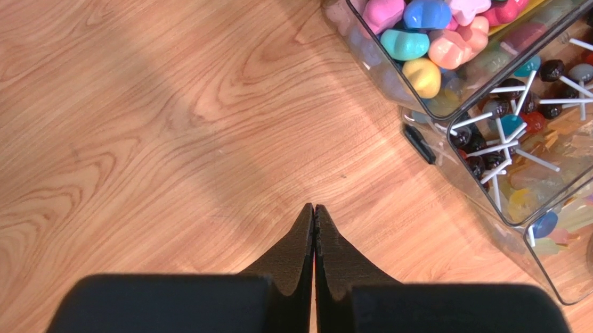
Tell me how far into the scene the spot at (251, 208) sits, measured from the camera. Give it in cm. 22.8
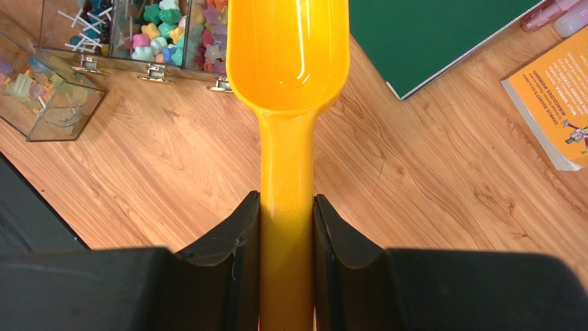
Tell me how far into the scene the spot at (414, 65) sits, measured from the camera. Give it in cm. 34.4
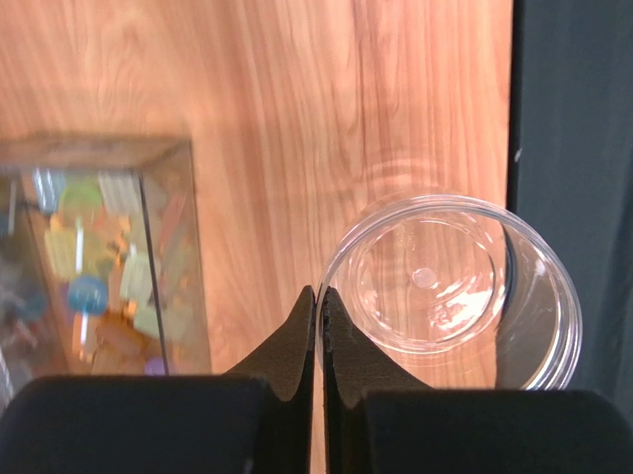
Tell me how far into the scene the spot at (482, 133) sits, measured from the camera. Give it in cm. 20.5
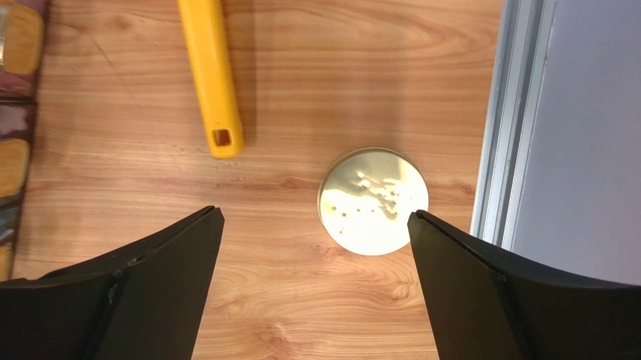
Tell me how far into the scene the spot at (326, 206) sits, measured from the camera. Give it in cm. 24.4
